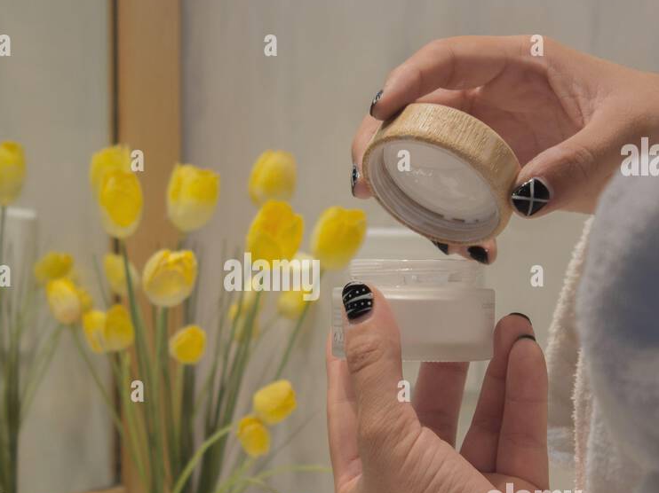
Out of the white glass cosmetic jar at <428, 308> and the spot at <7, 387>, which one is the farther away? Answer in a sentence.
Of the two, the white glass cosmetic jar at <428, 308> and the spot at <7, 387>, the farther is the spot at <7, 387>.

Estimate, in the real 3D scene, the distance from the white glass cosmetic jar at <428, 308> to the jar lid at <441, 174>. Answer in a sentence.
The actual distance between the white glass cosmetic jar at <428, 308> and the jar lid at <441, 174> is close to 6.4 centimeters.

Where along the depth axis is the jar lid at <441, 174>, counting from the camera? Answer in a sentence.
From the lens, the jar lid at <441, 174> is about 73.5 centimeters away.

